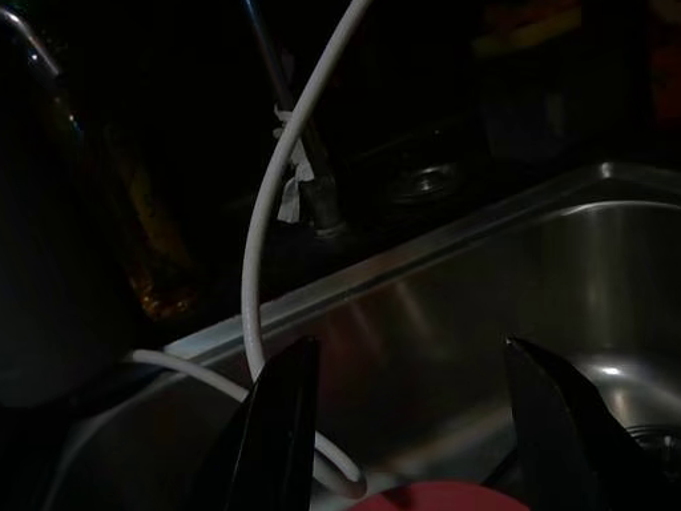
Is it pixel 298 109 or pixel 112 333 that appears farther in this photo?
pixel 112 333

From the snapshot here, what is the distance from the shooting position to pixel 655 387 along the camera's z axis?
0.462m

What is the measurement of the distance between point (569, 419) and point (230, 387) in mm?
393

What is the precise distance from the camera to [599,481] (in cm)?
6.9

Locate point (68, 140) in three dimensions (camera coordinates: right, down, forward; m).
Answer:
(-0.196, -0.083, 0.404)

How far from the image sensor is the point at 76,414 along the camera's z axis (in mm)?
425

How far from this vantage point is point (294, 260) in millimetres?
495

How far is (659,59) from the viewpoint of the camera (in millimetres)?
453

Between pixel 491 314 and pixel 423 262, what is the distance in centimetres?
8.2

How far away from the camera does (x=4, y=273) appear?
1.186ft

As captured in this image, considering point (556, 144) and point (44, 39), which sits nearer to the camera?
point (44, 39)

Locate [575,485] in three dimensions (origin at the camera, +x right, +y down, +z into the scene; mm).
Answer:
(33, 33, 75)

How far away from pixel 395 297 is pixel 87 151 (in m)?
0.264

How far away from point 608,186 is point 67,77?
45.1 cm

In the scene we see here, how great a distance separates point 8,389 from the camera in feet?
1.284

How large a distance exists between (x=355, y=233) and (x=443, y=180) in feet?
0.333

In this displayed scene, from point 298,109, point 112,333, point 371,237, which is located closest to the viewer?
point 298,109

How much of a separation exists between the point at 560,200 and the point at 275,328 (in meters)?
0.278

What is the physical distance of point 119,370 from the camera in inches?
17.16

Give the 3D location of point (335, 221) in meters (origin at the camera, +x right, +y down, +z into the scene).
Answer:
(-0.004, -0.032, 0.502)

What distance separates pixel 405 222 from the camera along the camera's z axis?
0.488m

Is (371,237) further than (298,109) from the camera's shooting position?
Yes

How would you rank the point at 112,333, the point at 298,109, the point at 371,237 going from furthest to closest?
the point at 371,237 → the point at 112,333 → the point at 298,109
